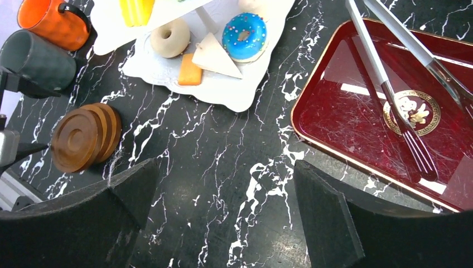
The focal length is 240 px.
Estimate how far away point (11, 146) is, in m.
0.276
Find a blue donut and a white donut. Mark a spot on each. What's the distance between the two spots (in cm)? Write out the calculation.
Blue donut: pixel (244, 37), depth ~ 33.4 cm
White donut: pixel (169, 38), depth ~ 37.9 cm
Difference across the image ~ 11.7 cm
Depth difference = 37.9 - 33.4 = 4.5 cm
Straight-line distance = sqrt(difference across the image**2 + depth difference**2) = sqrt(11.7**2 + 4.5**2) = 12.5 cm
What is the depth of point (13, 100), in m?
0.547
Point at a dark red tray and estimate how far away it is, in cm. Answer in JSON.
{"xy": [342, 121], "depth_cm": 29.7}
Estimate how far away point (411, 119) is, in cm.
27.1
